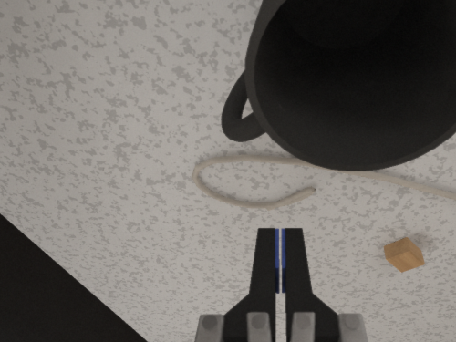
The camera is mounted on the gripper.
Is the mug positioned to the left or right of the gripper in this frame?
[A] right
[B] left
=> [A] right
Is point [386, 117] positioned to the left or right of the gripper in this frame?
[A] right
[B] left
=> [A] right
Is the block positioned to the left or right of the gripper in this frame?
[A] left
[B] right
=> [B] right
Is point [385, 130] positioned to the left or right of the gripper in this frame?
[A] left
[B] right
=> [B] right
